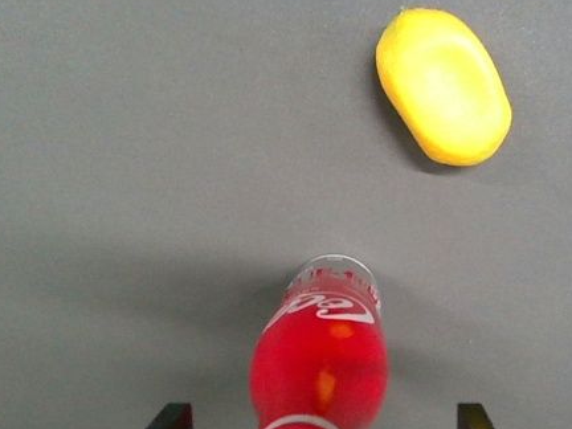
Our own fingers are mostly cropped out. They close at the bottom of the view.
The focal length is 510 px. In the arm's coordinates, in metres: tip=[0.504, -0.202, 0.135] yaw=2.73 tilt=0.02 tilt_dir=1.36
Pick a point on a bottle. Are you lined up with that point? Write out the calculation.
Bottle: at (319, 368)
Going straight down, the gripper lands at: (318, 418)
Error right in the picture ≈ 0.001 m
Error up in the picture ≈ 0.019 m
Picture right, in the arm's axes = (cos(yaw), sin(yaw)) = (cos(2.73), sin(2.73)) = (-0.916, 0.400)
Picture up, in the arm's axes = (-sin(yaw), cos(yaw)) = (-0.400, -0.916)
Move = error right · picture right + error up · picture up = 0.001 · (-0.916, 0.400) + 0.019 · (-0.400, -0.916) = (-0.009, -0.017) m
New position = tip + move = (0.504, -0.202) + (-0.009, -0.017) = (0.495, -0.219) m
Length of the move = √((-0.009)² + (-0.017)²) = 0.019 m
Lined up (within 0.02 m)? 0.019 < 0.02, so yes
